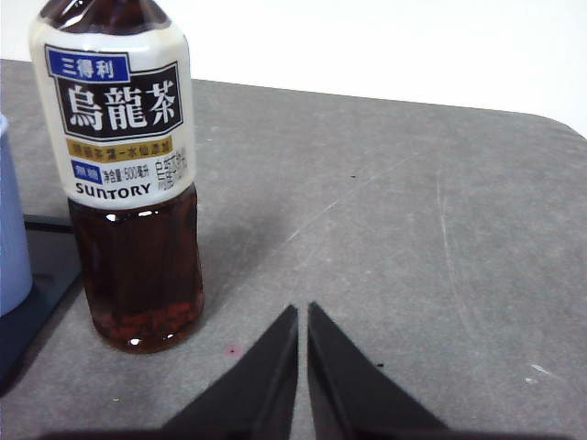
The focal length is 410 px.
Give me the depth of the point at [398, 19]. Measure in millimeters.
Maybe 627 mm.
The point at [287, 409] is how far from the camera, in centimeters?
Roughly 10 cm from the viewpoint.
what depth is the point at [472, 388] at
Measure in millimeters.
Its depth is about 245 mm.
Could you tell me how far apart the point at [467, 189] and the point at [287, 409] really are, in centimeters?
Around 41 cm.
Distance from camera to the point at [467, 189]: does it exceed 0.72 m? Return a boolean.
false
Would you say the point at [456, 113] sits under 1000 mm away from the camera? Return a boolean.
true
